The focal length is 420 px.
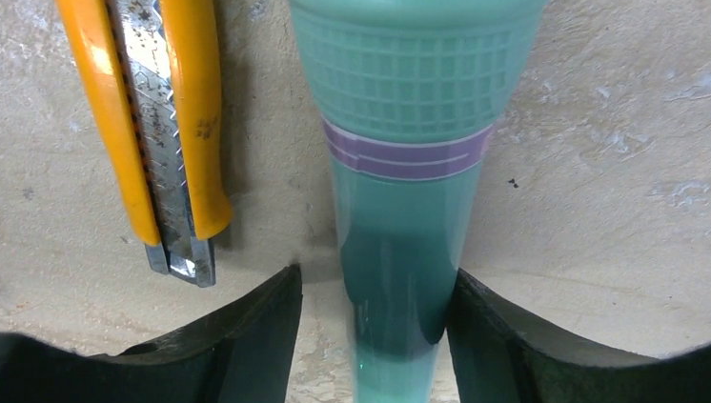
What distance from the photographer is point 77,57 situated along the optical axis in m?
0.091

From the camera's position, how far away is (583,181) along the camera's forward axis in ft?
0.407

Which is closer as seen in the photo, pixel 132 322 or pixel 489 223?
pixel 489 223

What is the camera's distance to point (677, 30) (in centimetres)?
9.6

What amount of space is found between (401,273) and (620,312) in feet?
0.380

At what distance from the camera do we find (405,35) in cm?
6.6

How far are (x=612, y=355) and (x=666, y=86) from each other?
8.0cm

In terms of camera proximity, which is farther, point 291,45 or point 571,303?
point 571,303

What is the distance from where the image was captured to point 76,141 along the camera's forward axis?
0.120 metres

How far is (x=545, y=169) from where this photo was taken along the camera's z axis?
4.79 inches

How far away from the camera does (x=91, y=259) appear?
150 millimetres

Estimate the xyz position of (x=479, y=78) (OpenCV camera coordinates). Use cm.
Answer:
(2.2, -2.2, 7.3)

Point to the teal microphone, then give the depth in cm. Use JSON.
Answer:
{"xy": [406, 157], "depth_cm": 8.2}

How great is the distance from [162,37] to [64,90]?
0.141ft

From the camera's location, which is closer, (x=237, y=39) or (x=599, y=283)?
(x=237, y=39)

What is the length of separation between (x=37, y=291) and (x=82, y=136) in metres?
0.081

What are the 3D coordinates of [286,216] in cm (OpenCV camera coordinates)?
(-2.2, 0.5, 13.6)

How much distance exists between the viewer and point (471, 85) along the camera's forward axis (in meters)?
0.073

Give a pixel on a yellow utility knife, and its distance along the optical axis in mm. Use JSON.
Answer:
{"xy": [153, 110], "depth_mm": 98}
